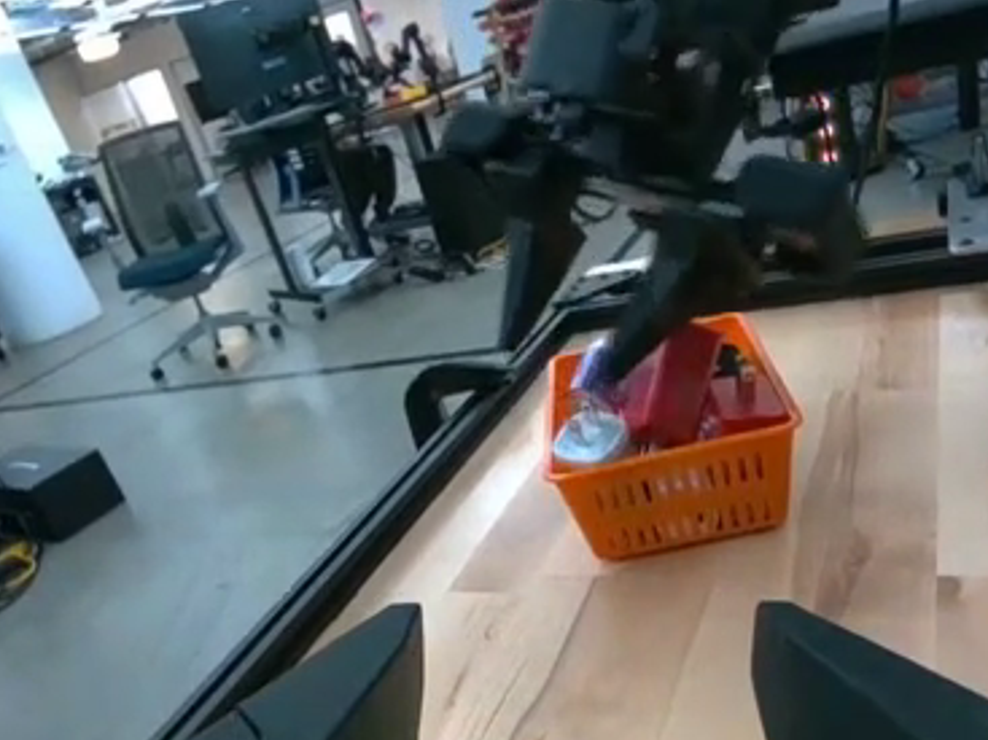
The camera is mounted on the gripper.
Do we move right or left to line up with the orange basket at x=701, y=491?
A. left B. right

B.

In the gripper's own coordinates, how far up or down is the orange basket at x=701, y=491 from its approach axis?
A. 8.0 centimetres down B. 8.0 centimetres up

A.

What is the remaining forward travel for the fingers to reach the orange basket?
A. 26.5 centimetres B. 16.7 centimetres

A.

